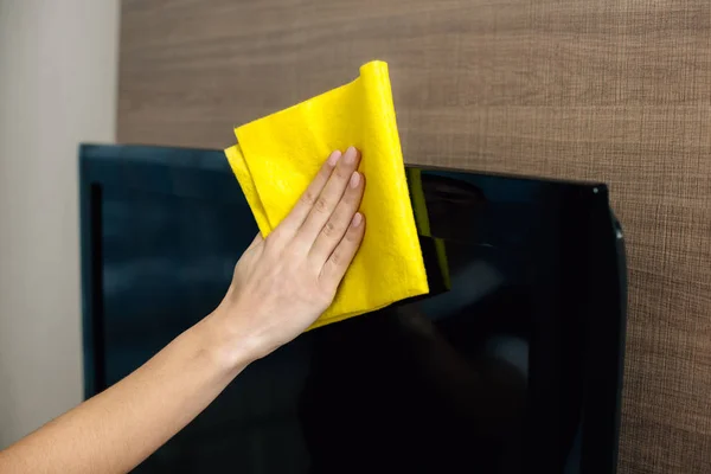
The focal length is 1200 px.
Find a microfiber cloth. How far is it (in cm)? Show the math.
Pixel: (382, 166)
Endpoints: (301, 104), (398, 299)
Apparent span = sqrt((398 - 301)**2 + (299 - 104)**2) = 218 px
True span ~ 17.0 cm
Distance = focal length * true span / apparent span = 1200 * 17.0 / 218 = 93.6 cm
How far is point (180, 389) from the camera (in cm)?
95.0
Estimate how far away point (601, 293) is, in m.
0.845
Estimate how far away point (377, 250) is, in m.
0.928
